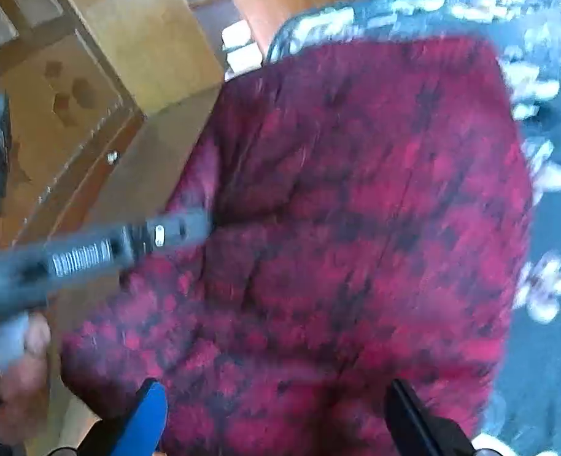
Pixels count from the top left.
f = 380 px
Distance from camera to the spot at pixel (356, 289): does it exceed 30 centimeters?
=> No
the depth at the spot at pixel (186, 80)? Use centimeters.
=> 261.5 centimeters
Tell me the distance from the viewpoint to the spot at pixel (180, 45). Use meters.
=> 2.421 meters
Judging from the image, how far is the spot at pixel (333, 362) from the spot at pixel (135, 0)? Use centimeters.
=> 284.1 centimeters
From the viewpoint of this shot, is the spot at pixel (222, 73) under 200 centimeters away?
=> No
